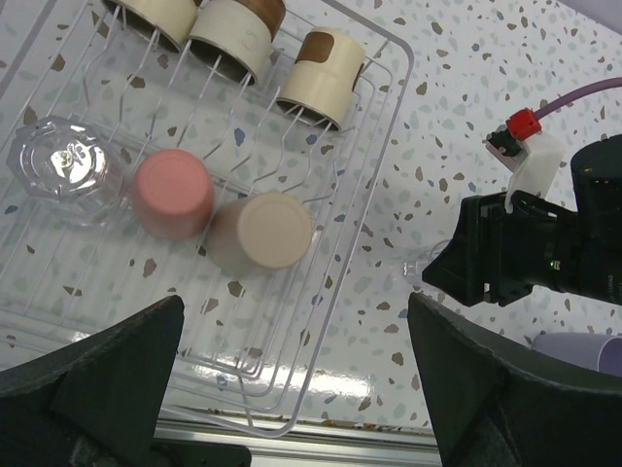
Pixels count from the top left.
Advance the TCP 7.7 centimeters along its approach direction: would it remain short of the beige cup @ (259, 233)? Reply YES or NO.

YES

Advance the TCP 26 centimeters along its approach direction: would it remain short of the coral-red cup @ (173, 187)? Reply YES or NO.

NO

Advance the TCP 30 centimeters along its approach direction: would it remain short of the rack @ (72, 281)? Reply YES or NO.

NO

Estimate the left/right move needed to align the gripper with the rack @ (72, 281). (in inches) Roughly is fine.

Best guess: 9 inches to the left.

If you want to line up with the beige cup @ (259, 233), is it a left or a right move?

Should be left.

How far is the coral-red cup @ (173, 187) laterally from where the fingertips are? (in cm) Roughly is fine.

Something like 10 centimeters to the left.

